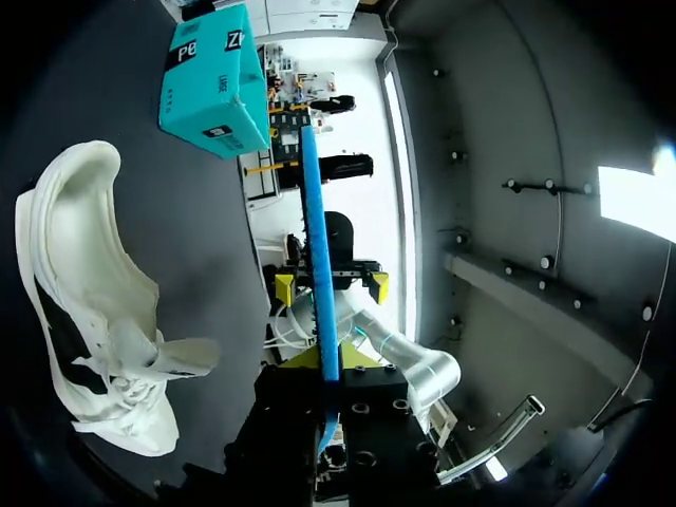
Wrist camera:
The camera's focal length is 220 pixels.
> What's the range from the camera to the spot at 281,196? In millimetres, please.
2975 millimetres.
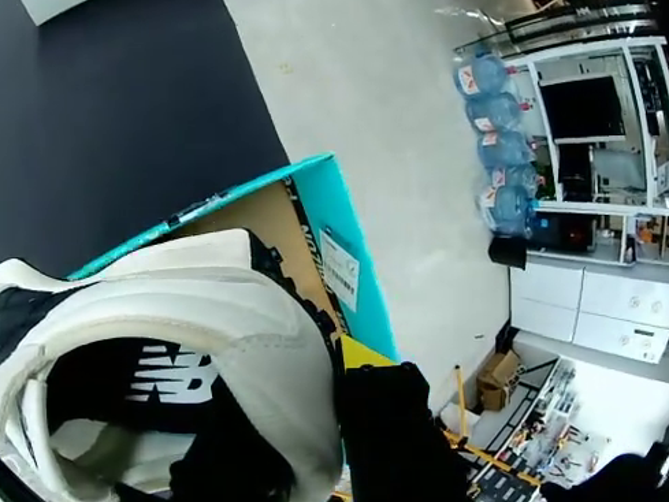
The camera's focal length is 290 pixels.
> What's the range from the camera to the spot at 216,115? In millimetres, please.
339 millimetres.
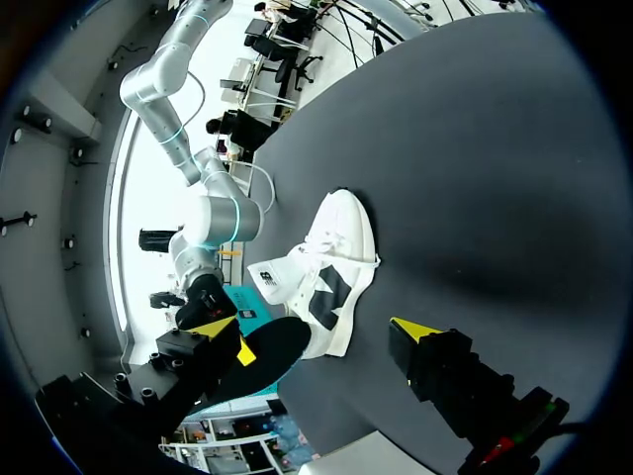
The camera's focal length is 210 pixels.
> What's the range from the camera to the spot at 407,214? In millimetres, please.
251 millimetres.
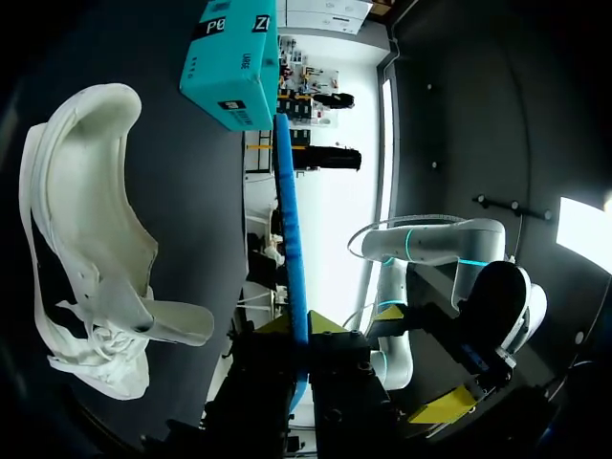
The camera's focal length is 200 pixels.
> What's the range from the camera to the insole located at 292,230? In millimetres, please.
76 millimetres.
